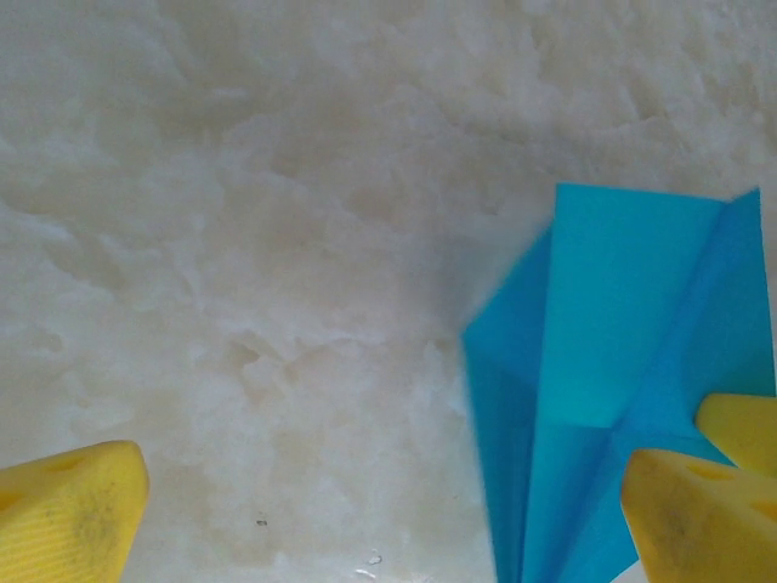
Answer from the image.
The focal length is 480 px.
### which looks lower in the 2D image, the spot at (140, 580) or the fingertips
the spot at (140, 580)

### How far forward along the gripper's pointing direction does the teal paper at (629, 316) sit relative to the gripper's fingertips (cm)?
9.3

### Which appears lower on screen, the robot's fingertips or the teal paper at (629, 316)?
the robot's fingertips

